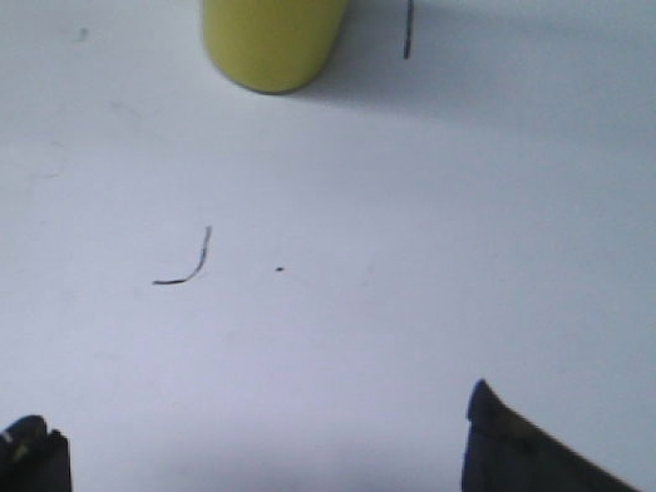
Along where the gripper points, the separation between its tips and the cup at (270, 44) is 17.8 centimetres.
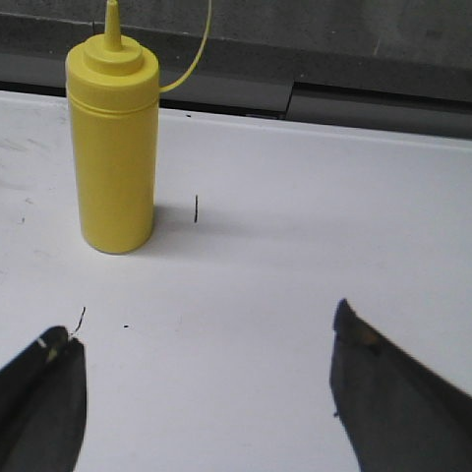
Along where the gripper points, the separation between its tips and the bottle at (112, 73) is 22.1 centimetres.
